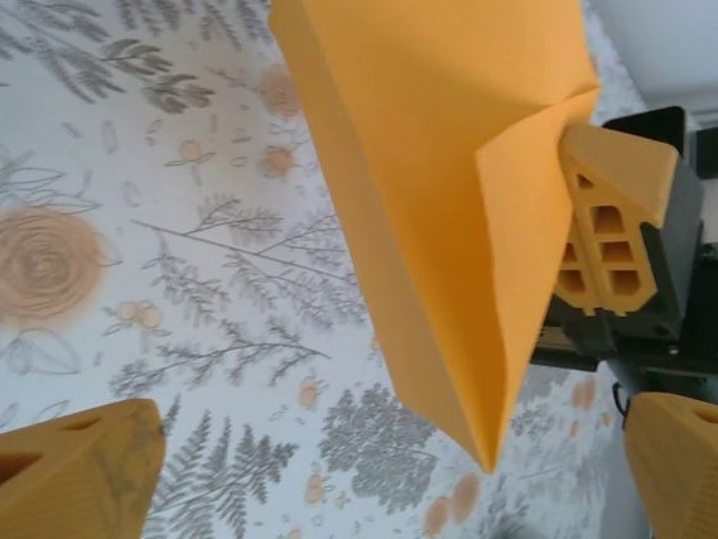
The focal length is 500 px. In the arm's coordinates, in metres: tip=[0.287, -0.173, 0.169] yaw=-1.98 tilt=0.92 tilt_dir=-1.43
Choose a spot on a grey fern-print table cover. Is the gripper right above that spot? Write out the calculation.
Grey fern-print table cover: pixel (168, 264)
Going straight down, the gripper lands at: (103, 323)
Error right in the picture ≈ 0.028 m
Error up in the picture ≈ 0.022 m
Picture right, in the arm's axes = (cos(yaw), sin(yaw)) = (cos(-1.98), sin(-1.98)) = (-0.398, -0.917)
Picture up, in the arm's axes = (-sin(yaw), cos(yaw)) = (0.917, -0.398)
Move = error right · picture right + error up · picture up = 0.028 · (-0.398, -0.917) + 0.022 · (0.917, -0.398) = (0.009, -0.034) m
New position = tip + move = (0.287, -0.173) + (0.009, -0.034) = (0.296, -0.207) m
Distance to move = √(0.009² + (-0.034)²) = 0.035 m
Lined up (within 0.02 m)? 0.035 ≥ 0.02, so no
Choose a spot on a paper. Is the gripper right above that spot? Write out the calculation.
Paper: pixel (437, 58)
Going straight down, the gripper lands at: (103, 323)
Error right in the picture ≈ 0.037 m
Error up in the picture ≈ 0.080 m
Picture right, in the arm's axes = (cos(yaw), sin(yaw)) = (cos(-1.98), sin(-1.98)) = (-0.398, -0.917)
Picture up, in the arm's axes = (-sin(yaw), cos(yaw)) = (0.917, -0.398)
Move = error right · picture right + error up · picture up = 0.037 · (-0.398, -0.917) + 0.080 · (0.917, -0.398) = (0.059, -0.066) m
New position = tip + move = (0.287, -0.173) + (0.059, -0.066) = (0.346, -0.239) m
Distance to move = √(0.059² + (-0.066)²) = 0.089 m
Lined up (within 0.02 m)? 0.089 ≥ 0.02, so no
